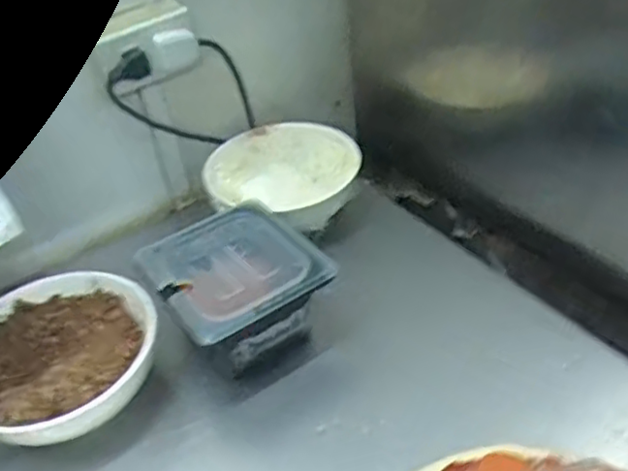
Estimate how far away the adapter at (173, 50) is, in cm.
76.9
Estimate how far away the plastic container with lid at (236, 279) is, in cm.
71.4
